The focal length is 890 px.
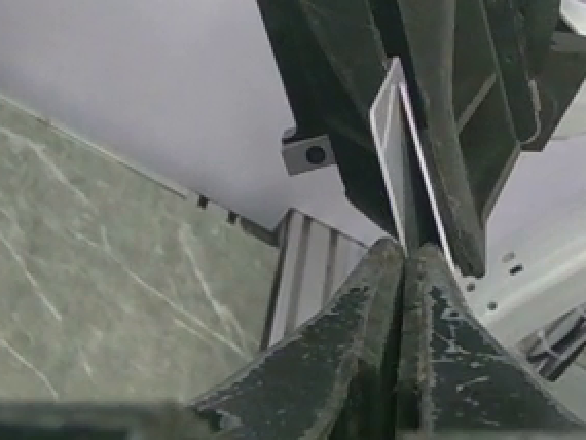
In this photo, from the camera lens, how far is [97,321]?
2.074 ft

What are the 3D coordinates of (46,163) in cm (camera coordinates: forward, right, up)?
(72.2, -18.5, 4.5)

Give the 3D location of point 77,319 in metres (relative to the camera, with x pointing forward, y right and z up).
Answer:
(0.624, -0.138, -0.064)

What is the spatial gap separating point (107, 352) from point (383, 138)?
455mm

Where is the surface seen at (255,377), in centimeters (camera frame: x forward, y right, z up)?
(9.3, -0.3, -1.6)

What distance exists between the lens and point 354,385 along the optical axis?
0.088 metres

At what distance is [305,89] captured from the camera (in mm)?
257

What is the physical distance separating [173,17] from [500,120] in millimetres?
555

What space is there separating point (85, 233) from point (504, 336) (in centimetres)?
32.5

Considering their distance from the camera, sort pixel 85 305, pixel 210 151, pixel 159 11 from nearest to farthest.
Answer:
1. pixel 85 305
2. pixel 159 11
3. pixel 210 151

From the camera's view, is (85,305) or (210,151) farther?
(210,151)

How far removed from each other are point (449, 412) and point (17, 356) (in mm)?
533

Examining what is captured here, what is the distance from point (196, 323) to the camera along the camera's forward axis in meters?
0.680

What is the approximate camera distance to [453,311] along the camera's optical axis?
0.356ft

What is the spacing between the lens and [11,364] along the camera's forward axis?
571 millimetres

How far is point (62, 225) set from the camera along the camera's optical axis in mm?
682

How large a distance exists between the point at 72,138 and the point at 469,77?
58.5 centimetres

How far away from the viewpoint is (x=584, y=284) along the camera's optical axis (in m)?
0.522

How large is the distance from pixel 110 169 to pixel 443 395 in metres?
0.697

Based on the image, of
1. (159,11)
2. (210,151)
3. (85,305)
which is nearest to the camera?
(85,305)

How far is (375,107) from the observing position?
0.195 meters
